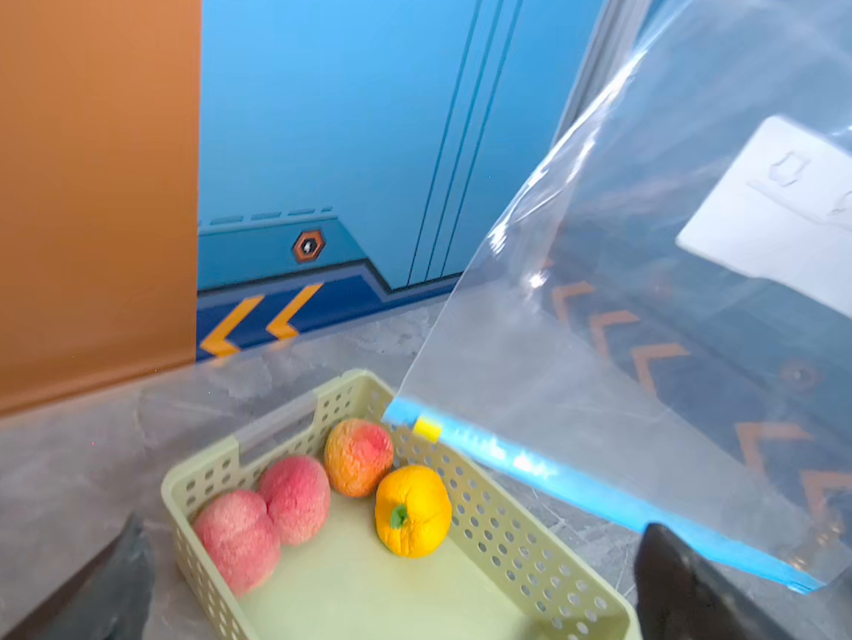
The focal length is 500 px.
[request] Starting at the middle of the photo, does the path to the peach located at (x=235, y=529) head towards or away from the left border?
A. towards
B. away from
[reply] A.
[request] Which way should the gripper drift, right or left, to bump into the peach?
A. right
B. left
[reply] B.
